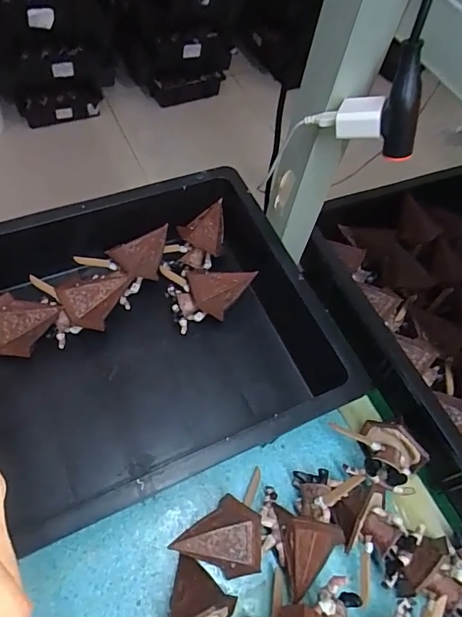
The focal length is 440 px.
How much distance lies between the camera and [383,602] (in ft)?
1.317

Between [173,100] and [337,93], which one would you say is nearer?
[337,93]

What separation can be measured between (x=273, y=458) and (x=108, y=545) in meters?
0.178

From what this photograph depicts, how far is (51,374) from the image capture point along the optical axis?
464 millimetres

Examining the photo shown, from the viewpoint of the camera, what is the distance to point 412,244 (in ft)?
1.967

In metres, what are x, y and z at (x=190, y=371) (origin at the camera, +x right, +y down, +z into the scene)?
(-0.045, 0.070, 0.485)

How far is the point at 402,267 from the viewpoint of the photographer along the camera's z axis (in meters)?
0.591

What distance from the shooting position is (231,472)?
17.70 inches

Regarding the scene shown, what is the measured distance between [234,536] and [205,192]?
0.368 meters

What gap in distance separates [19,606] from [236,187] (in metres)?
0.452

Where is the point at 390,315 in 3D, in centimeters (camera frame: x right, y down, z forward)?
(19.5, 0.8, 53.7)

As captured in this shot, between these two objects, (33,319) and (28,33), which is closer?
(33,319)

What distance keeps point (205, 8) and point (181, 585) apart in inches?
62.64

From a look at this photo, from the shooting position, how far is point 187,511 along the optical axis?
1.401ft

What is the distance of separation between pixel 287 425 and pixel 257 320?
0.170 m

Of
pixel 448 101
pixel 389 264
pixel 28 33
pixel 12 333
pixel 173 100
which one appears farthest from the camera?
pixel 173 100

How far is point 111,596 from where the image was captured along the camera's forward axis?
0.388 m

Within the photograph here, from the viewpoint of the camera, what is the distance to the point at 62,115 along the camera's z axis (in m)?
1.599

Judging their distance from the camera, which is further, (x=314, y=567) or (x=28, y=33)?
(x=28, y=33)

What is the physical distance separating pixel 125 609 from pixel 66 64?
1539 mm

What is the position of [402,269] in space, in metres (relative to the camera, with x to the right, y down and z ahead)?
(0.231, -0.052, 0.589)

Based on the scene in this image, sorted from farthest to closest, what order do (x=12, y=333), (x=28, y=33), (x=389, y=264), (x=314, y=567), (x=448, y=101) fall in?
(x=28, y=33) > (x=448, y=101) > (x=389, y=264) > (x=12, y=333) > (x=314, y=567)

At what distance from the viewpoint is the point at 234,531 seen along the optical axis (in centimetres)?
37.9
